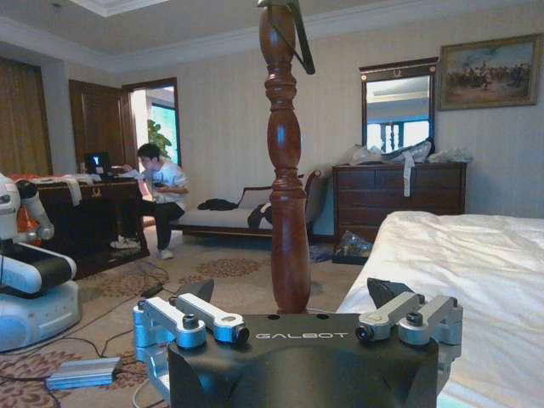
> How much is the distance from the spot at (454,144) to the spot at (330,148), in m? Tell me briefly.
roughly 1.24 metres
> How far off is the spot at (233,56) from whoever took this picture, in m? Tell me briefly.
Somewhere near 4.04 metres.
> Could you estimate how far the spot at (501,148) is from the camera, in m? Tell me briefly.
Close to 3.16 metres.
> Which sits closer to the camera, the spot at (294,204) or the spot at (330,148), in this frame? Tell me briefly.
Closer: the spot at (294,204)
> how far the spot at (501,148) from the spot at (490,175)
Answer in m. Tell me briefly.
Roughly 0.27 metres in a straight line.
